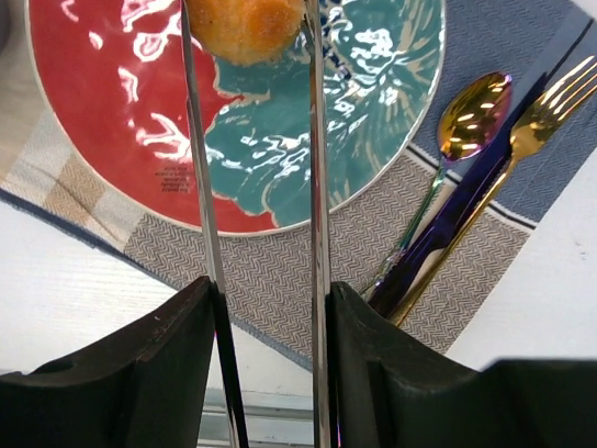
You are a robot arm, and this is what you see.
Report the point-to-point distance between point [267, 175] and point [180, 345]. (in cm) ~16.0 cm
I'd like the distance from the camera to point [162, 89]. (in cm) ~24.1 cm
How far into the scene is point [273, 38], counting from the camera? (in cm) ~18.6 cm
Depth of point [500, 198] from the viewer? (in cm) ~26.9 cm
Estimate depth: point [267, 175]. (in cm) ~24.9 cm
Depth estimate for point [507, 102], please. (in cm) ~24.4 cm
